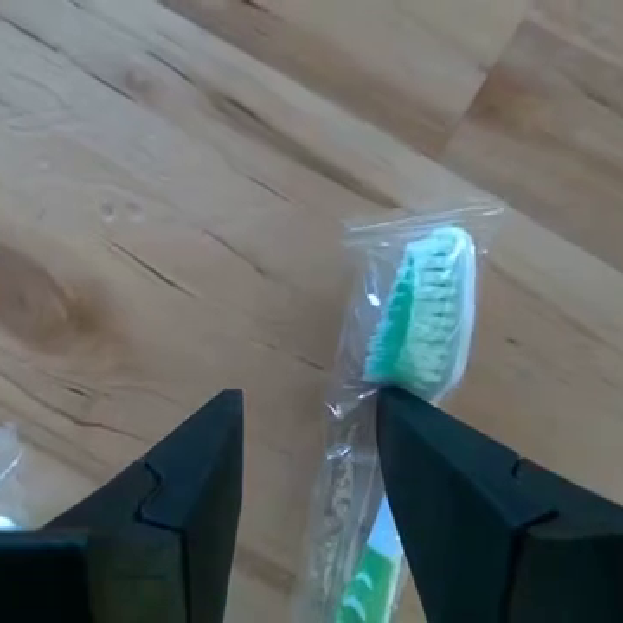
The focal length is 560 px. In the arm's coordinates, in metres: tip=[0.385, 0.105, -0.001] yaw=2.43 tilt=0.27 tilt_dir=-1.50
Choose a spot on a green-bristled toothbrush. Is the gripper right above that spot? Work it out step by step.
Green-bristled toothbrush: at (414, 310)
Where the gripper would land: (321, 398)
Error right in the image: about 0.017 m
Error up in the image: about 0.020 m
Image right, in the arm's axes = (cos(yaw), sin(yaw)) = (cos(2.43), sin(2.43)) = (-0.757, 0.653)
Image up, in the arm's axes = (-sin(yaw), cos(yaw)) = (-0.653, -0.757)
Move = error right * image right + error up * image up = 0.017 * (-0.757, 0.653) + 0.020 * (-0.653, -0.757) = (-0.026, -0.004) m
Target = tip + move = (0.385, 0.105) + (-0.026, -0.004) = (0.359, 0.101) m
Distance to move = sqrt((-0.026)^2 + (-0.004)^2) = 0.026 m
Lined up (within 0.02 m)? 0.026 >= 0.02, so no
